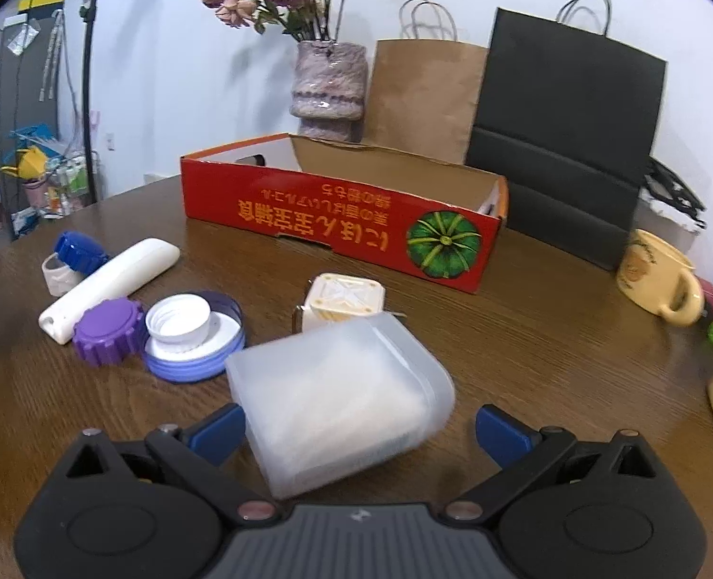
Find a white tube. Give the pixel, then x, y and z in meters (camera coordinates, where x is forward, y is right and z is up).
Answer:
(108, 284), at (0.217, -0.185, 0.009)

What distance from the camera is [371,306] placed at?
0.641ft

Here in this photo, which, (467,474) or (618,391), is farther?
(618,391)

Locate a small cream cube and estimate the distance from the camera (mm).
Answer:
[343, 303], 195 mm

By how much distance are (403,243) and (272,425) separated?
0.201 metres

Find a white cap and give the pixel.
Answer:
[194, 337]

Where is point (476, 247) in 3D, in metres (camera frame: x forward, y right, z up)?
(0.263, 0.093, 0.034)

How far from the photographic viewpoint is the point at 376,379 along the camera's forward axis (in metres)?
0.139

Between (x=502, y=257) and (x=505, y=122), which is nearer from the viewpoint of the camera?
(x=502, y=257)

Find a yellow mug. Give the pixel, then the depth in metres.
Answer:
(655, 279), 0.304 metres

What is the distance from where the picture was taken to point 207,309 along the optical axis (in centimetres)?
19.8

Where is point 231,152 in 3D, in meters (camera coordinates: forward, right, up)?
(0.405, -0.157, 0.175)

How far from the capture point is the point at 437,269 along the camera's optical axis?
287 millimetres

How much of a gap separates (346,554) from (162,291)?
0.252 meters

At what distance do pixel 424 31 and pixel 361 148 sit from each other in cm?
28.8

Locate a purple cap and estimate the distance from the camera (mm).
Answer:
[108, 331], 172 mm

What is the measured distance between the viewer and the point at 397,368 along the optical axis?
144mm

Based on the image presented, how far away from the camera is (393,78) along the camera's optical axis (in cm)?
52.9

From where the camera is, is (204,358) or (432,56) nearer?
(204,358)

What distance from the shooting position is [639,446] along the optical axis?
64mm

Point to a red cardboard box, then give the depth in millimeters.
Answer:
(341, 217), 297 millimeters

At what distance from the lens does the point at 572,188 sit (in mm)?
398

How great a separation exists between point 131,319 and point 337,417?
0.147 m
